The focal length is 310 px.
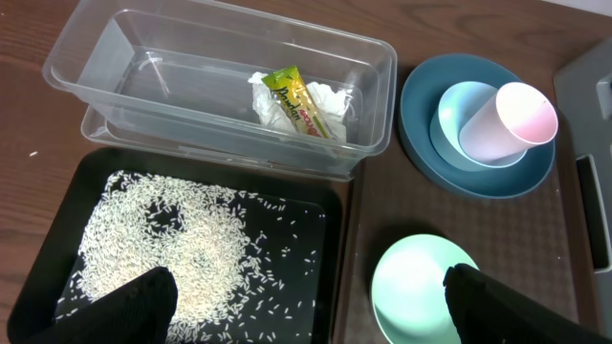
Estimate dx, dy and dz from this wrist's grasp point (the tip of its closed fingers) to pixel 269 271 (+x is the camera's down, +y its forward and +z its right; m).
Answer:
(0.072, 0.234, -0.041)

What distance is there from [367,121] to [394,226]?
4.99 inches

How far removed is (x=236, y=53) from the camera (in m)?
0.384

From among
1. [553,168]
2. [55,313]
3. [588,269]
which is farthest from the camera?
[553,168]

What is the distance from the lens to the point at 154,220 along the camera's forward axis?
1.092 ft

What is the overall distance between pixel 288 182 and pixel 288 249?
7.4 cm

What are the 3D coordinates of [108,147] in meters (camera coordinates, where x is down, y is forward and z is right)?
(-0.026, 0.321, -0.208)

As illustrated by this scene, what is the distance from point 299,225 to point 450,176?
0.203 meters

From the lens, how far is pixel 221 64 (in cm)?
40.5

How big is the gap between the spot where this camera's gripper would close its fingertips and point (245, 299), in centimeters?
25.0

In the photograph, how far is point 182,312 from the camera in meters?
0.306

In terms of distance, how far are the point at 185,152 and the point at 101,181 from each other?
0.092 m

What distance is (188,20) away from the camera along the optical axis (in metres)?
0.345

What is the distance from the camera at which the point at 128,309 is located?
0.239 ft

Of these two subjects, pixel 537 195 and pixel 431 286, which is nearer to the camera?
pixel 431 286

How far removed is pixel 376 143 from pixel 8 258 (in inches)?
14.85

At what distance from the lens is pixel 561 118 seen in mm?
450

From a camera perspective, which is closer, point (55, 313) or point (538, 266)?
point (55, 313)

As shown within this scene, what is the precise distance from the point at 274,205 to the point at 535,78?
1.493 ft

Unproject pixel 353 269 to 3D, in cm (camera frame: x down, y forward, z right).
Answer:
(10.7, 34.1, 4.9)

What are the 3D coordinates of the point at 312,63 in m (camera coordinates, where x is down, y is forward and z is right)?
(-0.131, 0.373, 0.005)

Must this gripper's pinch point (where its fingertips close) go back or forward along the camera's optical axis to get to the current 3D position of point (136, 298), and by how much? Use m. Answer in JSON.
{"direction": "back", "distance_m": 0.020}

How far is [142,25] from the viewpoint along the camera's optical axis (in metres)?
0.357

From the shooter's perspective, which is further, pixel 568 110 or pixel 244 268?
pixel 568 110

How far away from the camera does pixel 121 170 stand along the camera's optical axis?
347 mm

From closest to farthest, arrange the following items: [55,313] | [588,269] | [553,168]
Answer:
[55,313] → [588,269] → [553,168]

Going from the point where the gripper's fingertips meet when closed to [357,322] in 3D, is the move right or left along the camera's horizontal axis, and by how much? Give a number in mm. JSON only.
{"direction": "right", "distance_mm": 52}
